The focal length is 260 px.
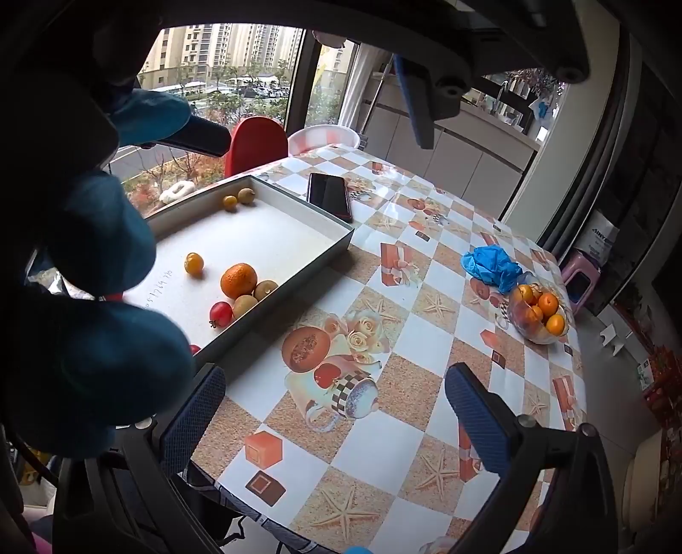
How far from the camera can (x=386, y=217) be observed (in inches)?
18.05

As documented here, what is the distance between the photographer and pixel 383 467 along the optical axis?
18.0cm

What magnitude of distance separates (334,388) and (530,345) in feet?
1.035

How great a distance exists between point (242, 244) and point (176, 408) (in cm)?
27.7

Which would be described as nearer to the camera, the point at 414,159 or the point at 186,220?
the point at 186,220

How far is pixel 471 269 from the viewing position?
395 mm

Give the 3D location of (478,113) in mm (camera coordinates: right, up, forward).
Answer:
(851, 1056, 1118)

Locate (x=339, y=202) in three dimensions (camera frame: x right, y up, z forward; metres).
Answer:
(0.007, 0.155, 0.439)

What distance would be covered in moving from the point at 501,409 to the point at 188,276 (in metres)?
0.299

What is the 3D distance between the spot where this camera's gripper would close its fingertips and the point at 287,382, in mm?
108

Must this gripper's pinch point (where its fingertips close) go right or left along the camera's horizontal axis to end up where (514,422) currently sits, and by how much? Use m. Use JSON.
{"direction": "right", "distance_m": 0.056}

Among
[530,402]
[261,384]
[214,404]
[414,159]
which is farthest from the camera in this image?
[414,159]

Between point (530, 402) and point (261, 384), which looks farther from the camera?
point (530, 402)

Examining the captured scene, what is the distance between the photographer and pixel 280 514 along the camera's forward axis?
139 mm

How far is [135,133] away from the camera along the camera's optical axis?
66mm

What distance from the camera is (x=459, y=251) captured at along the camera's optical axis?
441 mm

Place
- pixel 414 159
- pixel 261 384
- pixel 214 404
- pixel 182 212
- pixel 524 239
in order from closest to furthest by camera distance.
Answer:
pixel 214 404 → pixel 261 384 → pixel 182 212 → pixel 524 239 → pixel 414 159

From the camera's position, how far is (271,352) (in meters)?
0.235

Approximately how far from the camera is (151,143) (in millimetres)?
85

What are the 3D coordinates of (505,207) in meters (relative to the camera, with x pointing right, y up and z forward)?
(1.102, 0.540, 1.374)

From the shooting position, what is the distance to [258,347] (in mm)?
235

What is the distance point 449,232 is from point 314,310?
1.149 ft

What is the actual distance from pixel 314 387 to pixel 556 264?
749mm

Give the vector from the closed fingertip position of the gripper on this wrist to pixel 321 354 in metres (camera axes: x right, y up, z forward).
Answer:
(-0.014, -0.024, 0.116)

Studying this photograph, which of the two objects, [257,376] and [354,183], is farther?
[354,183]

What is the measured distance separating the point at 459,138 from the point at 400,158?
1.429 feet

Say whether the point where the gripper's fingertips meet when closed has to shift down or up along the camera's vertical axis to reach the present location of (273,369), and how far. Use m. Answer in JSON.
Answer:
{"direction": "down", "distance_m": 0.034}
